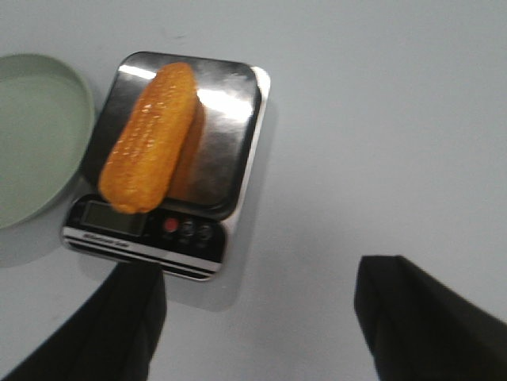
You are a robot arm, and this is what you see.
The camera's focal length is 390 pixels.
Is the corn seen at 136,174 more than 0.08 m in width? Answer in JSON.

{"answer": false}

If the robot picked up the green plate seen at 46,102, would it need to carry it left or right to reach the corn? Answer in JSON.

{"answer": "right"}

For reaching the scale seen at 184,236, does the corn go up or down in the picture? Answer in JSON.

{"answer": "down"}

